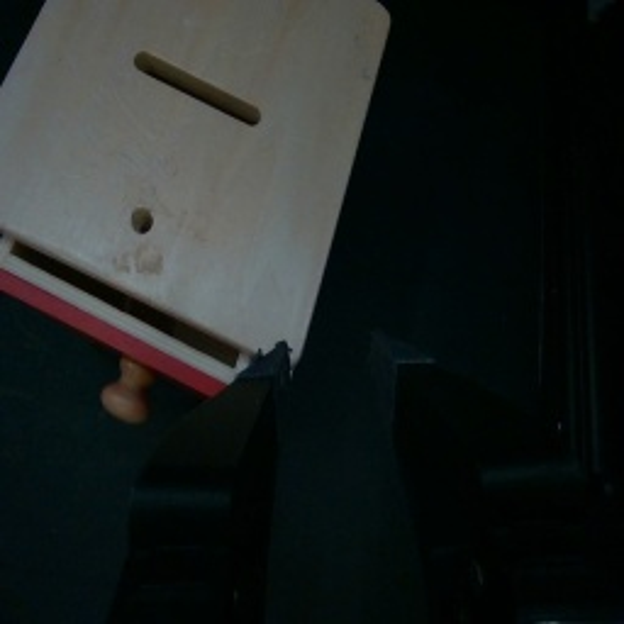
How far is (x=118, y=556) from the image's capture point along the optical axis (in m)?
0.222

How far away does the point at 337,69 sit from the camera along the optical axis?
18.2cm

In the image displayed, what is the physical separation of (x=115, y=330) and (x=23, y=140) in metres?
0.074

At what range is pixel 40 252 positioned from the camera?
15.7 cm

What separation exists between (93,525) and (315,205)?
19.2cm

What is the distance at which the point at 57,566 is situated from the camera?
218 millimetres

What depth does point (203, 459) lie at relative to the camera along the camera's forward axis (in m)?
0.077

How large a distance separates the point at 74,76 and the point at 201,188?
71 millimetres

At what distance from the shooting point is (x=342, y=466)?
24.2cm

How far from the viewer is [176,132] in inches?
6.64

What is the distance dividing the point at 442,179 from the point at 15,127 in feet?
0.842

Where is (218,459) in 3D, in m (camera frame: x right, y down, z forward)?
(-0.019, 0.022, 0.077)

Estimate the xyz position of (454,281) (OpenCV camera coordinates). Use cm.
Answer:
(10.1, -1.7, 27.1)

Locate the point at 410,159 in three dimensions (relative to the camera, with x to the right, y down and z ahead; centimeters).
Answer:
(7.4, -8.6, 28.6)

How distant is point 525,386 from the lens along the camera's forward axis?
0.862ft

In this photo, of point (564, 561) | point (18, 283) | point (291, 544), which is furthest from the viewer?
point (291, 544)

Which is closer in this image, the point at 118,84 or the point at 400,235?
the point at 118,84

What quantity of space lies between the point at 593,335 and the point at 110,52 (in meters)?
0.315

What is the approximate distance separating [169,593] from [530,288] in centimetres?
28.3

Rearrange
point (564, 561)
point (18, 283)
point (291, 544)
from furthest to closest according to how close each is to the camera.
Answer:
1. point (291, 544)
2. point (18, 283)
3. point (564, 561)

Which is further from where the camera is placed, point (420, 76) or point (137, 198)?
point (420, 76)

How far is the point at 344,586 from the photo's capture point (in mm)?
230
